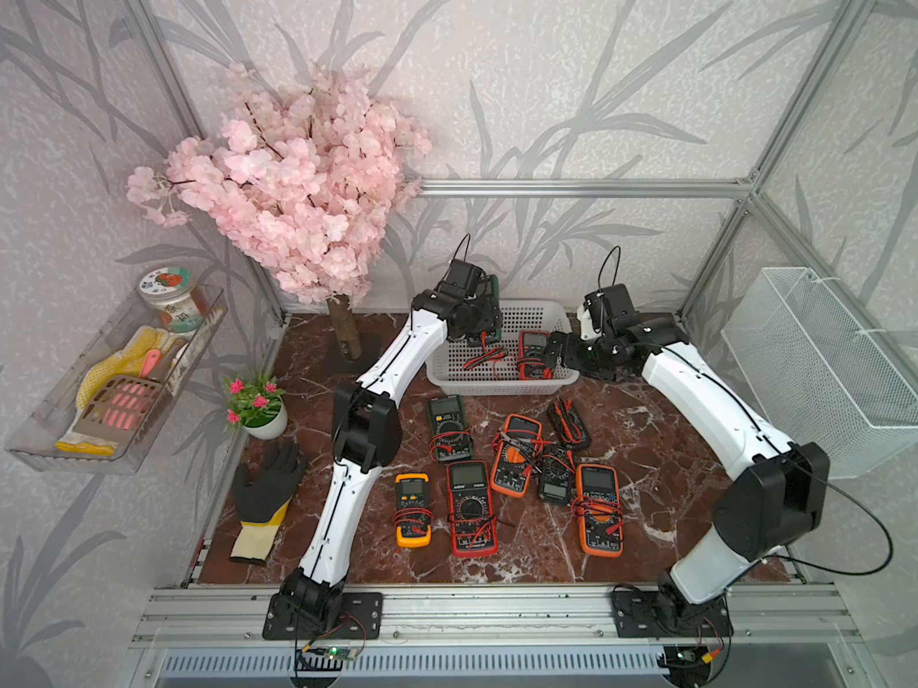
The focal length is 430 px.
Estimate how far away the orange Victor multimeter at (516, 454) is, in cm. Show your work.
Edges: (505, 493), (526, 414)
Real span ≈ 17.7 cm
Apparent span = √((526 − 505)² + (493 − 414)²) = 82 px
Depth = focal length × real span / apparent span = 430 × 17.7 / 82 = 92.8 cm
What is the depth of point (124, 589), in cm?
71.8
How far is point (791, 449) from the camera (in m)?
0.460
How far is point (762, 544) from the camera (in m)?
0.457
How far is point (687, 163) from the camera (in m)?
0.948
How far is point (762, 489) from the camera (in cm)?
43.2
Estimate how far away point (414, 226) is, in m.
1.062
